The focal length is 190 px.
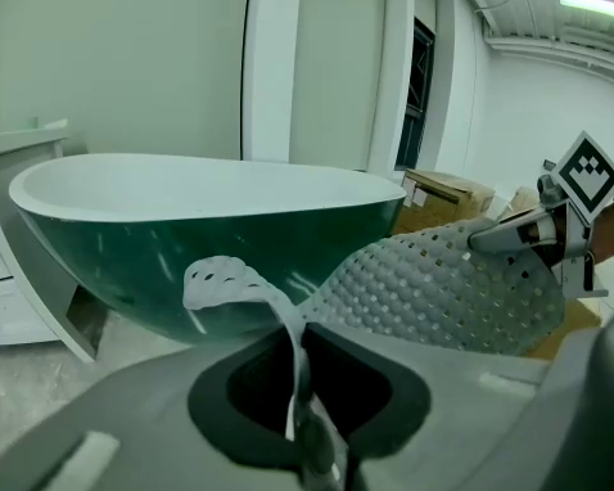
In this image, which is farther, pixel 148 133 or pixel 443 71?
pixel 443 71

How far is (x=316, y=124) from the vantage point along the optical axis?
98.8 cm

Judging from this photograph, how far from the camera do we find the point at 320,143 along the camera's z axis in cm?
106.4

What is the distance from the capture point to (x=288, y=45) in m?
0.621

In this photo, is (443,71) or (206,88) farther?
(443,71)

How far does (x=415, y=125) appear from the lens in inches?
61.06

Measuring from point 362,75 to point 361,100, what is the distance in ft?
0.557

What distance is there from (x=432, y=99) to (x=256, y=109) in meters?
1.773

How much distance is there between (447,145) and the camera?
1541 mm

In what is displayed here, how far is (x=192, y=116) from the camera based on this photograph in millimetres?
669

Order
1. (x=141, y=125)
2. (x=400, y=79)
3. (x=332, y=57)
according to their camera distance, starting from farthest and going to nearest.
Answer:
1. (x=400, y=79)
2. (x=332, y=57)
3. (x=141, y=125)

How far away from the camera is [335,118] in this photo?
1028 mm

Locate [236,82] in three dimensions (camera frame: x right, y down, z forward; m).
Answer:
(-0.320, -0.743, 0.679)

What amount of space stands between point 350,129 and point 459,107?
139.6 centimetres

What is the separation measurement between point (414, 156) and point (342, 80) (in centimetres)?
121.7

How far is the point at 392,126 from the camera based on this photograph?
117.1 cm

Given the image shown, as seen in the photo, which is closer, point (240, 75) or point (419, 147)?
point (240, 75)

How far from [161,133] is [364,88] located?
120.6cm

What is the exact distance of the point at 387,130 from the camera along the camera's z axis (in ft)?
3.937

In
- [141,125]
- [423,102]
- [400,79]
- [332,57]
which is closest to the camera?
[141,125]

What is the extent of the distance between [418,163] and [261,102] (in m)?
1.702

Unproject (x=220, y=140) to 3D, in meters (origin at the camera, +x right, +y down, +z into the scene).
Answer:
(-0.413, -0.495, 0.791)

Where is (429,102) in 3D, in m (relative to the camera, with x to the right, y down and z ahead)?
(1.221, -1.362, 1.418)
